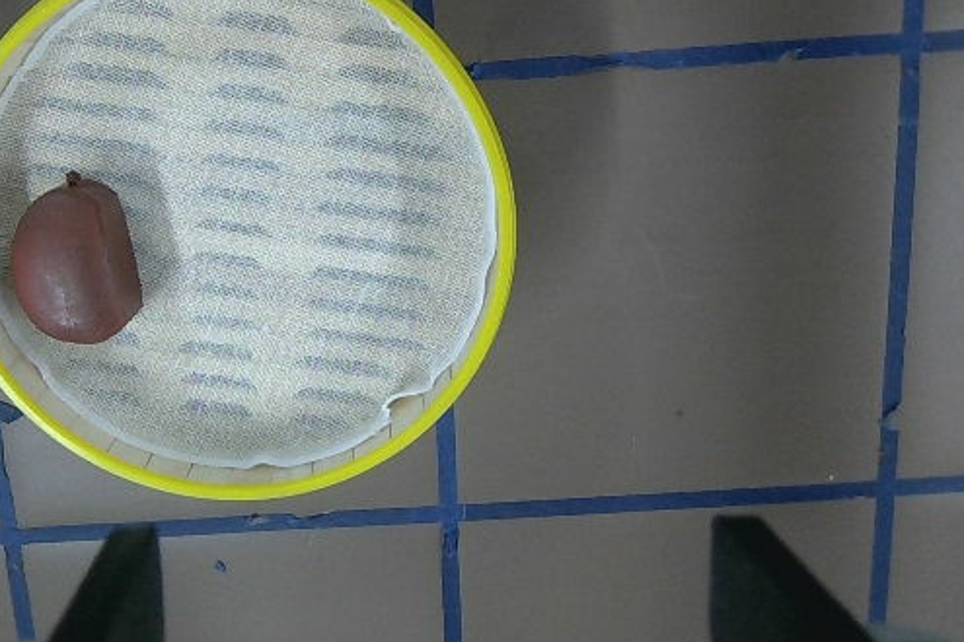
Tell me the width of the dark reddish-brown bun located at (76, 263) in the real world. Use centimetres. Roughly 4.6 cm.
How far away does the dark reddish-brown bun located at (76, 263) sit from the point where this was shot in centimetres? Roughly 34.9 cm.
